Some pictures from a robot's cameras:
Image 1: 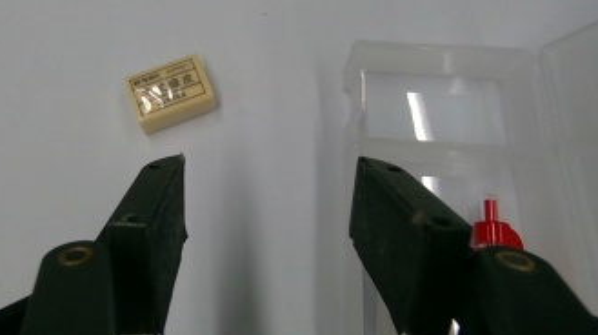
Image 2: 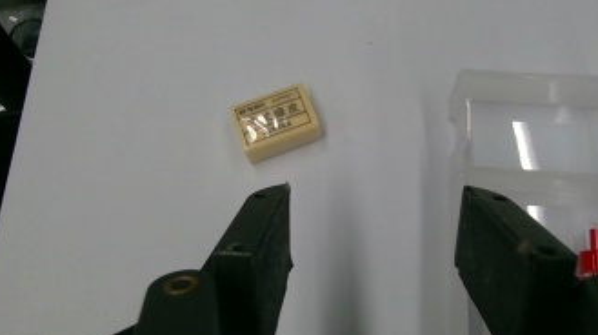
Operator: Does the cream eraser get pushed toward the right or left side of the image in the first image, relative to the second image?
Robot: left
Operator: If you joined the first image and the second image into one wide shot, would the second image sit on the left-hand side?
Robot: yes
